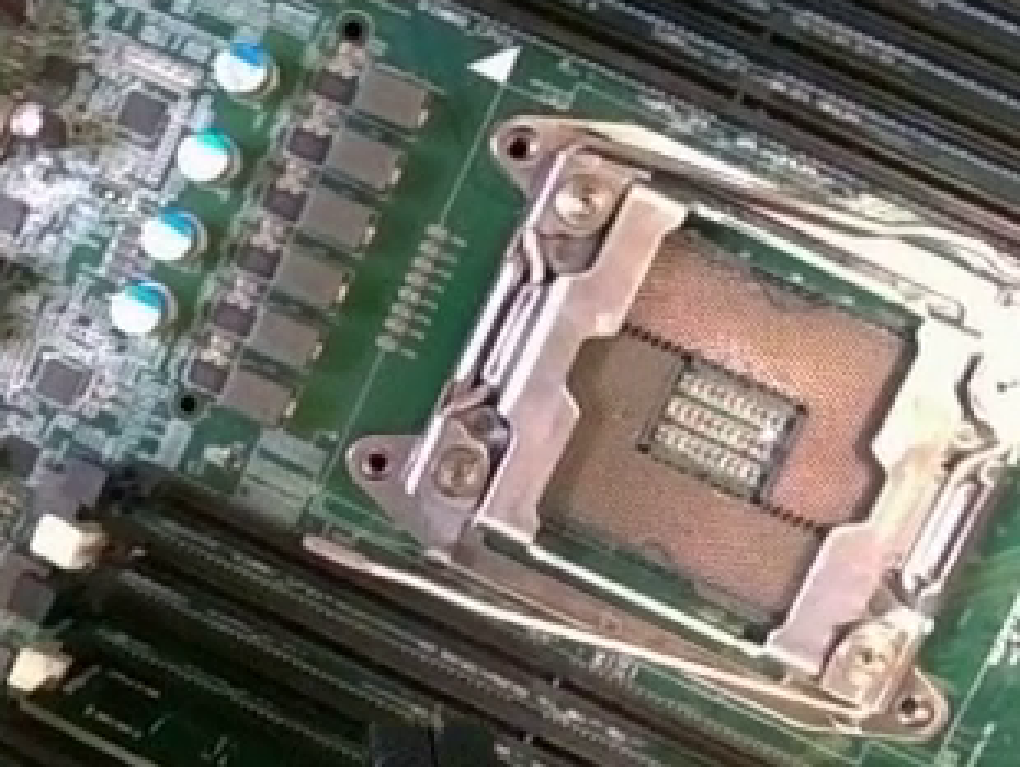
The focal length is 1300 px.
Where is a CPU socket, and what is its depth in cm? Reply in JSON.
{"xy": [715, 429], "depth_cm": 20.4}
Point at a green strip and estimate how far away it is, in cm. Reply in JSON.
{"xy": [238, 739], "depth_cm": 20.5}
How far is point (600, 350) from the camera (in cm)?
20.3
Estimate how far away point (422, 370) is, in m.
0.209
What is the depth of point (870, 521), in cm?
19.7
